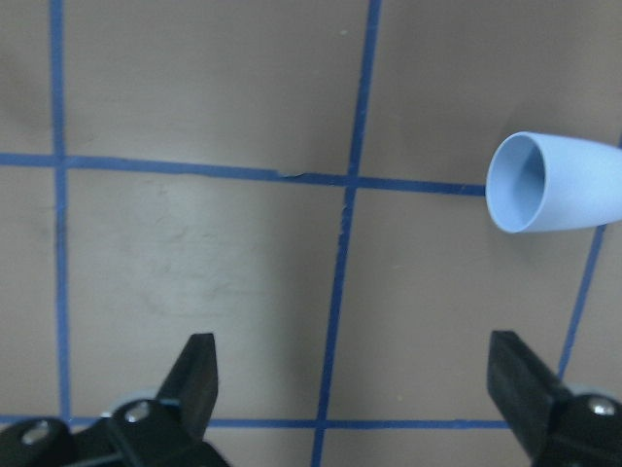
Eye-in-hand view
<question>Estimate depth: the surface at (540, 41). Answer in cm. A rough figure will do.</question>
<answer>38 cm</answer>
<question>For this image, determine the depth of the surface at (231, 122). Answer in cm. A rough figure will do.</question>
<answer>37 cm</answer>
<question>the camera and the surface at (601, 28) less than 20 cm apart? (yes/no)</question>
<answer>no</answer>
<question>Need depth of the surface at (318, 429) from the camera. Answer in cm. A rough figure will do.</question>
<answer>45 cm</answer>
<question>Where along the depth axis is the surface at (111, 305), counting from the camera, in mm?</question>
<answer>400 mm</answer>
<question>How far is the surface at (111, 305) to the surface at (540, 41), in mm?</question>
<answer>430 mm</answer>
